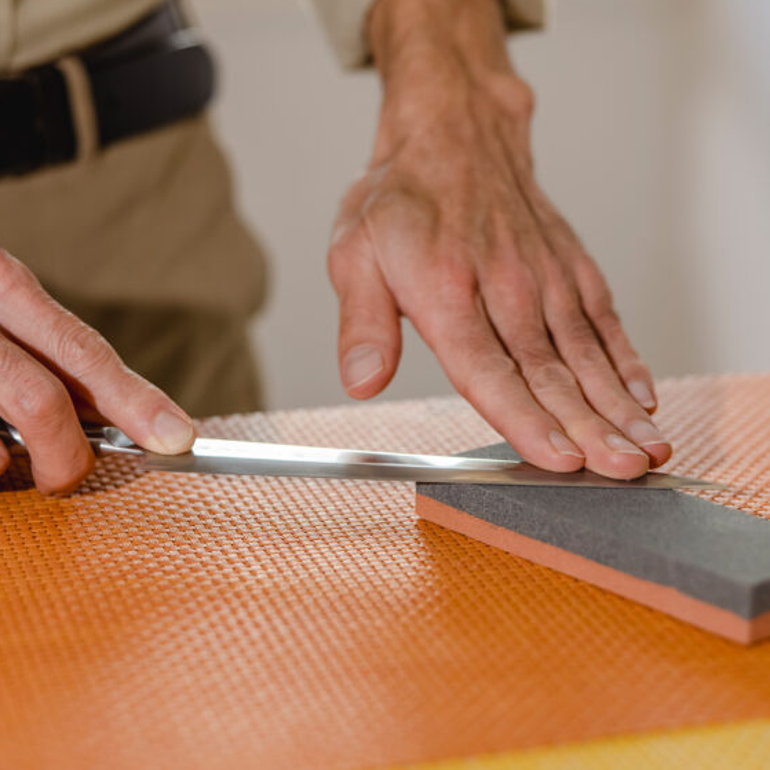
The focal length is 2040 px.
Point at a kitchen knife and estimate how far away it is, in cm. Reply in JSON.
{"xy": [296, 460], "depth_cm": 74.9}
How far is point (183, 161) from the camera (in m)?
1.034
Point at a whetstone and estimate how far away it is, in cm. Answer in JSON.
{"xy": [659, 548], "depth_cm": 65.8}
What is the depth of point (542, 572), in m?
0.691
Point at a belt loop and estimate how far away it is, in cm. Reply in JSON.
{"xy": [80, 108], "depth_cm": 93.3}
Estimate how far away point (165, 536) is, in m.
0.719
